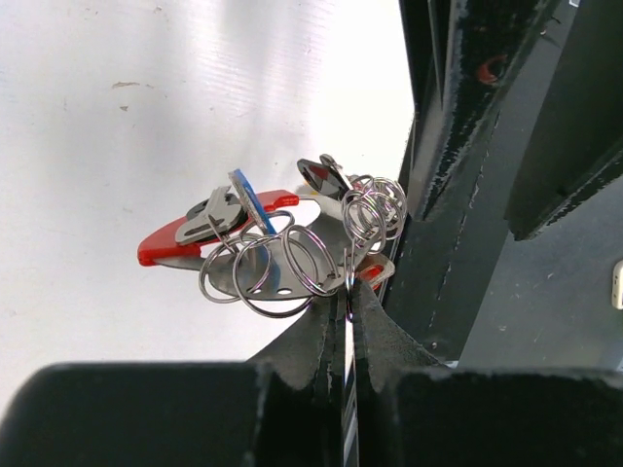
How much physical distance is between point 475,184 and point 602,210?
20.4 cm

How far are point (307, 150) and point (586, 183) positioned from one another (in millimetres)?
288

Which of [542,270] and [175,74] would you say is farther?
[542,270]

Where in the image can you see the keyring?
(277,261)

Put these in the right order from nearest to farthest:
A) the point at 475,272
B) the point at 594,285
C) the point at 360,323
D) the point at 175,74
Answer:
the point at 360,323, the point at 175,74, the point at 475,272, the point at 594,285

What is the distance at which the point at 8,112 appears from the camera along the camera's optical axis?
0.992 ft

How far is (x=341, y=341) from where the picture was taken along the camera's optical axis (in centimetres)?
9.2

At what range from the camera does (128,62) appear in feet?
1.008

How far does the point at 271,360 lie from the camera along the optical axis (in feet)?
0.256

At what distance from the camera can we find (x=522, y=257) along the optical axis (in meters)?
0.478

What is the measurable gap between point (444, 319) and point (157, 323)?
1.003ft

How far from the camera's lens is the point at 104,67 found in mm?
305

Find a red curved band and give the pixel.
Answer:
(165, 241)

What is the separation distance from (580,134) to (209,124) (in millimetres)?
289

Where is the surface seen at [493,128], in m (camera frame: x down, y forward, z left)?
(-0.103, 0.401, -0.179)

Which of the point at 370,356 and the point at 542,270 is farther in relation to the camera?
the point at 542,270

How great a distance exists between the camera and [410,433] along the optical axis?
0.030 m

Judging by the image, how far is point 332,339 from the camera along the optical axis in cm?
9.1

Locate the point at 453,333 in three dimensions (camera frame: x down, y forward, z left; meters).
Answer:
(0.120, 0.492, -0.171)
